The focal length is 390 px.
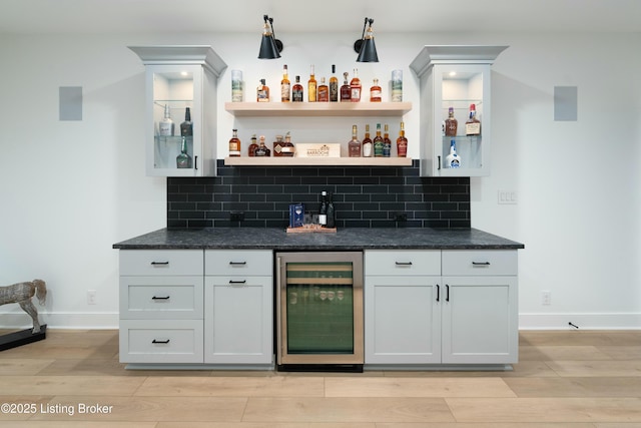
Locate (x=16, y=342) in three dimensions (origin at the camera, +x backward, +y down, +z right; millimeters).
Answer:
(-2957, 974, -2308)

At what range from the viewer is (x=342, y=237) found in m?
2.77

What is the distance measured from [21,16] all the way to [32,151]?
1.05m

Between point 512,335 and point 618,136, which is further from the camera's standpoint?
point 618,136

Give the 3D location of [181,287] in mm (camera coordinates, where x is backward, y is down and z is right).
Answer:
(-2535, 476, -903)

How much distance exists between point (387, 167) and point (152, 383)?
7.59ft

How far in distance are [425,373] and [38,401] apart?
2.31 meters

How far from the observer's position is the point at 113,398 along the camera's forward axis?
225cm

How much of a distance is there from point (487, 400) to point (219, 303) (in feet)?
5.58

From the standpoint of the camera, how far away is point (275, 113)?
316 cm

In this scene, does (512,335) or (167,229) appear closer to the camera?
(512,335)

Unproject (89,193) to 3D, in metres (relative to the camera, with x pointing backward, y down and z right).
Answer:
(-3.34, -0.17, -1.98)

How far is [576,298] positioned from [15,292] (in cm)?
458

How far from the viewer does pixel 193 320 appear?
253cm

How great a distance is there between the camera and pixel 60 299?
3.35 metres

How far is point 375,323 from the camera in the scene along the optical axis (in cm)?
253

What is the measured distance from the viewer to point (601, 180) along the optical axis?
332cm

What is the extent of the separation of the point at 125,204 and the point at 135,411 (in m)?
1.81

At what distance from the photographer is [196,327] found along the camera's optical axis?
253 cm

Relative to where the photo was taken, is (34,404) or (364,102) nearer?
(34,404)

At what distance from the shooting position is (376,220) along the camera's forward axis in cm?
328
